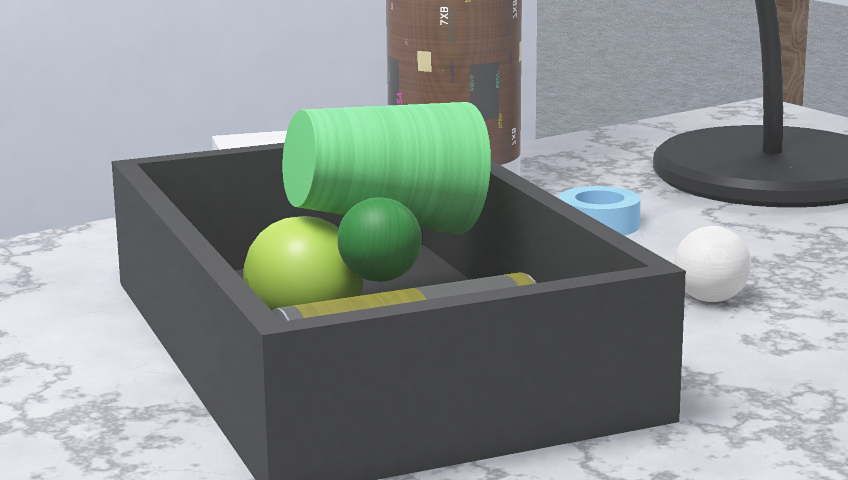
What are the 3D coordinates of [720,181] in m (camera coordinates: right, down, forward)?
(0.201, -0.040, 1.084)

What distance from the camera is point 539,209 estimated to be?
0.833 m

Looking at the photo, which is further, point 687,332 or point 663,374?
point 687,332

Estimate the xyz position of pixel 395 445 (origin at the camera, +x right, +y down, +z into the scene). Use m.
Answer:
(-0.012, 0.089, 0.693)

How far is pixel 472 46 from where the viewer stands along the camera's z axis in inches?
39.39

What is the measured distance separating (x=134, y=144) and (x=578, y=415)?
2.626ft

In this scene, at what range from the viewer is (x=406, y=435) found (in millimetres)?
693

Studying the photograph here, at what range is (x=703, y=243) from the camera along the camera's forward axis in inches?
34.75

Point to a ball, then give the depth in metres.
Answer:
[379, 239], 0.789 metres

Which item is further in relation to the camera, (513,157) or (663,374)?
(513,157)

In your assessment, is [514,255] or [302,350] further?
[514,255]

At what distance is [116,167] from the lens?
90.6 cm

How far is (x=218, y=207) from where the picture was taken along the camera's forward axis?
938 mm

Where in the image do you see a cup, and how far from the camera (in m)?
(391, 161), 0.813 m

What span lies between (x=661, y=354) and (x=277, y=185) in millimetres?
303

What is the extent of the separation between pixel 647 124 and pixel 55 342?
60.6 centimetres

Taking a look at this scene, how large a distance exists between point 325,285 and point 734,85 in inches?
174.86

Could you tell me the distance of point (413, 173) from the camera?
0.817 meters

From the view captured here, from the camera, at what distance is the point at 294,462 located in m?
0.676
